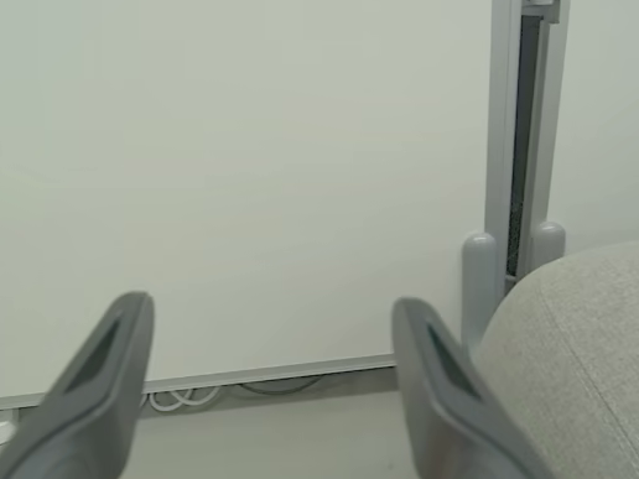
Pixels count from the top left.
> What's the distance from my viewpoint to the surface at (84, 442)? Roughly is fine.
roughly 7cm
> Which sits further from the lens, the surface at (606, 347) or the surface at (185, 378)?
the surface at (185, 378)
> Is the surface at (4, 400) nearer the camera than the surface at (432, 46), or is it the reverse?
the surface at (432, 46)
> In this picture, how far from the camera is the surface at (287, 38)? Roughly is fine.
roughly 62cm
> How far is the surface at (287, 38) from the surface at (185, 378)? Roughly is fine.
roughly 45cm
